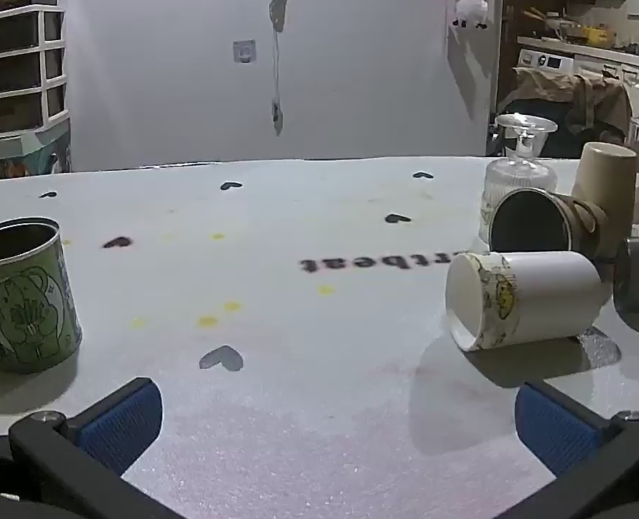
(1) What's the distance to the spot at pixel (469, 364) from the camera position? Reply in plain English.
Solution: 33.1cm or so.
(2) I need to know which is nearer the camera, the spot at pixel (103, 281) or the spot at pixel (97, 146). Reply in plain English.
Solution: the spot at pixel (103, 281)
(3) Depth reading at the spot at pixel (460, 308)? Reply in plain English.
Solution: Close to 33.7cm.
